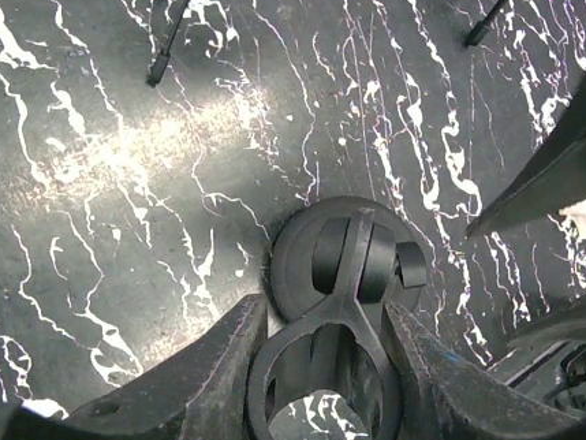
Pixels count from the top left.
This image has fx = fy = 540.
Please tell me the depth of pixel 144,325 as seen from the camera.
(A) 0.62 m
(B) 0.37 m
(B) 0.37 m

What depth does the camera see pixel 235,129 at?
(A) 0.83 m
(B) 0.40 m
(C) 0.20 m
(B) 0.40 m

does pixel 350,241 exceed 0.23 m in distance from the camera
(A) Yes
(B) No
(B) No

Please identify which of pixel 269,353 and pixel 234,60 is nearest the camera.
(A) pixel 234,60
(B) pixel 269,353
(B) pixel 269,353

Need the closer of pixel 374,52 and pixel 150,101 to the camera.
(A) pixel 150,101
(B) pixel 374,52
(A) pixel 150,101

